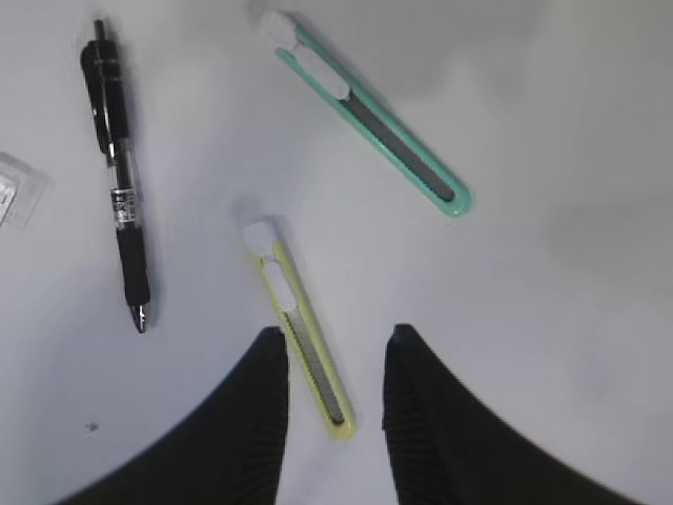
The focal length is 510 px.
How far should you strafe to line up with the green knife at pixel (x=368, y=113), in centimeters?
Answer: right 1.9 centimetres
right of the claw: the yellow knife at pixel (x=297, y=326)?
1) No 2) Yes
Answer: 1
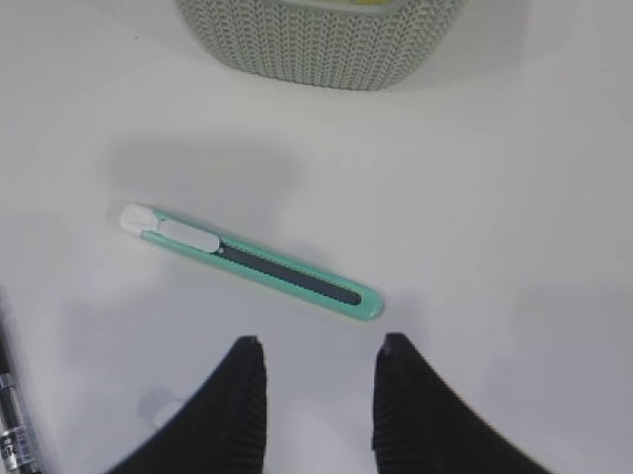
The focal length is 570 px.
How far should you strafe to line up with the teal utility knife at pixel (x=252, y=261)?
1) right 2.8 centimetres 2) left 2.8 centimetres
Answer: 2
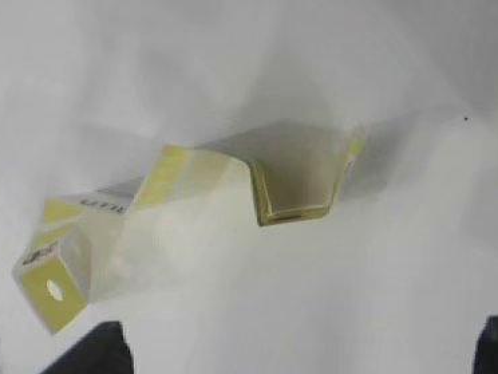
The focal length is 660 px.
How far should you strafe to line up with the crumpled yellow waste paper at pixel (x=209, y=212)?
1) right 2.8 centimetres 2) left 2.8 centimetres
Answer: 2
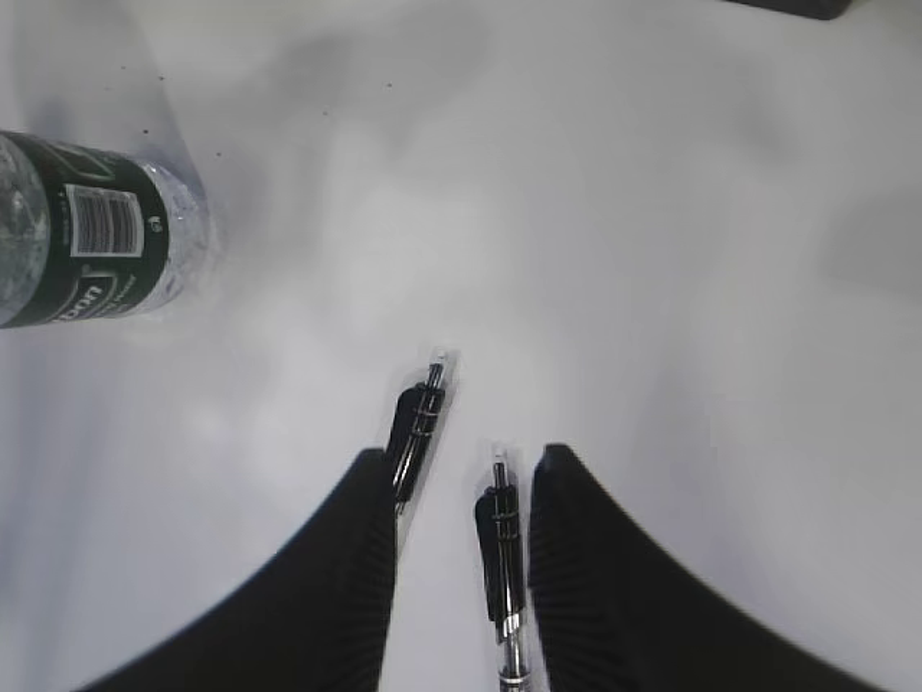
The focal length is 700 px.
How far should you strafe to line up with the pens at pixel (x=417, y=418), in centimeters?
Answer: left 1.2 centimetres
